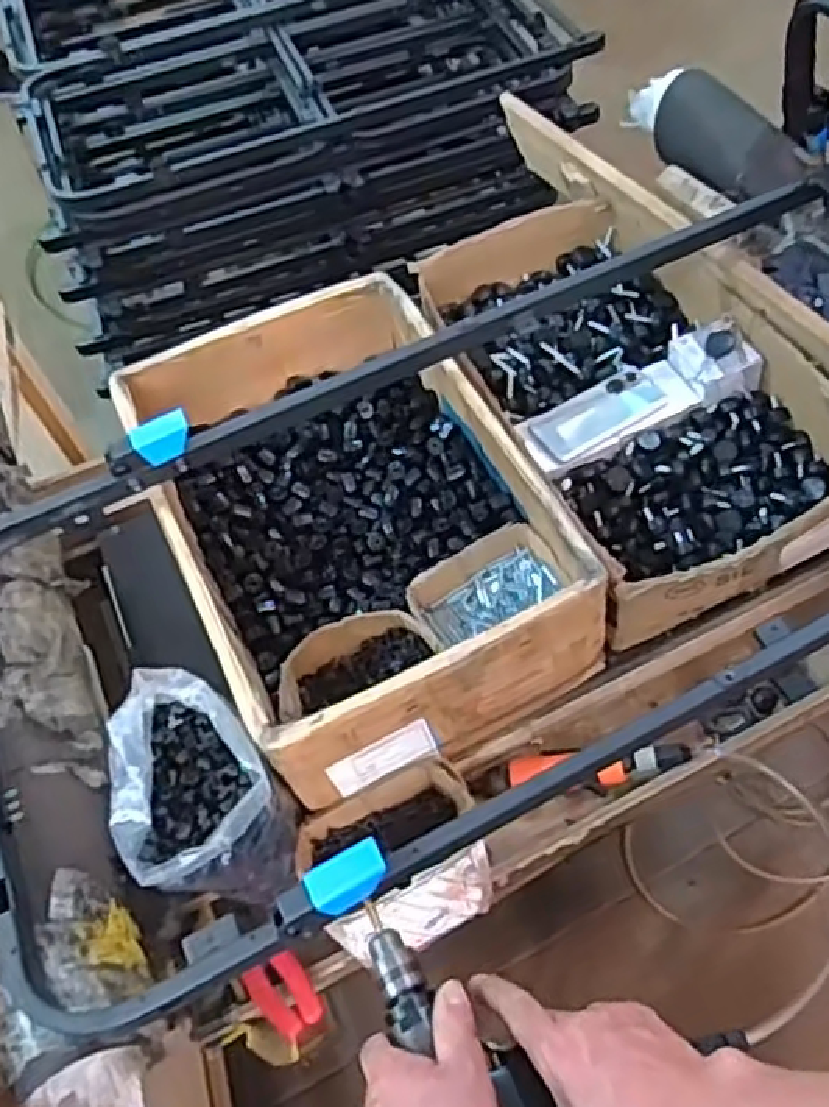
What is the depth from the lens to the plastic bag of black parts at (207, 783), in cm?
85.0
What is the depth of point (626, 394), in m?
1.08
